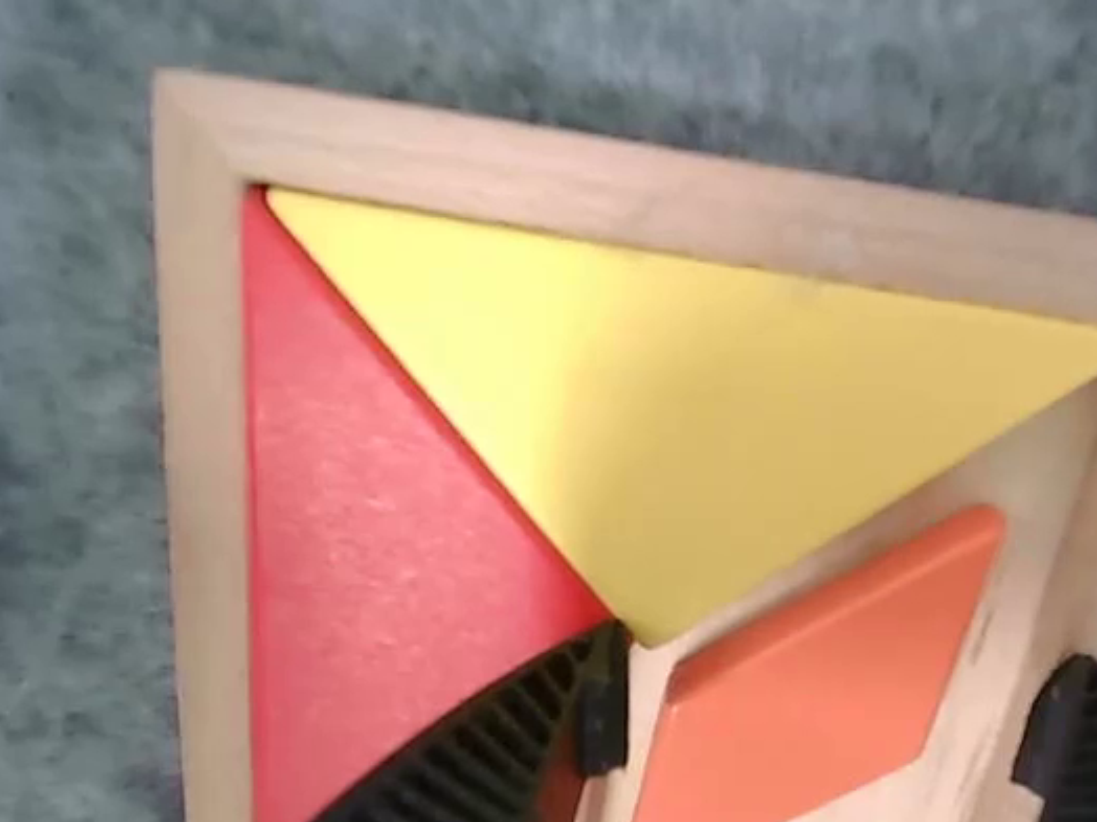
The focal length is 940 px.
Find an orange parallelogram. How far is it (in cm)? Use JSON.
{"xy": [809, 691], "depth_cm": 12.3}
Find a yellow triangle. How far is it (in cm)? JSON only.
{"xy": [685, 442], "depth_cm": 11.0}
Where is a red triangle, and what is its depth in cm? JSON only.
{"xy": [371, 588], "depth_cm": 11.9}
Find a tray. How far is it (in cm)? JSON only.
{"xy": [193, 419], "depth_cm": 11.2}
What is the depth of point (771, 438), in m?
0.109
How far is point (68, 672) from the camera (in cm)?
13.5
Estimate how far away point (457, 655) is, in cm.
12.1
